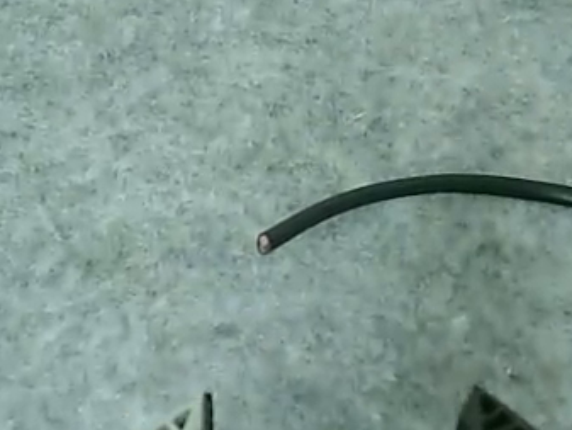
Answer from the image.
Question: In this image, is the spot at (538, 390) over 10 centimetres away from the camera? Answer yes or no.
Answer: Yes

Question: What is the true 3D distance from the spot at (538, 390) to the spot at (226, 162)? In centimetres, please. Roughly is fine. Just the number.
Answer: 10

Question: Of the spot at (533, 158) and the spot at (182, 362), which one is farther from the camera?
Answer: spot at (533, 158)

